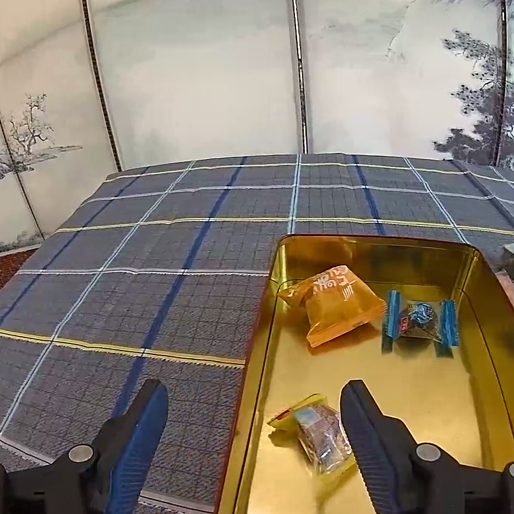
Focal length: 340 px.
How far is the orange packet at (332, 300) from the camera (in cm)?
25.2
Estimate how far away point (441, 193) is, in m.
0.443
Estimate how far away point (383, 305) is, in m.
0.250
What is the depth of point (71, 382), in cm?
23.9
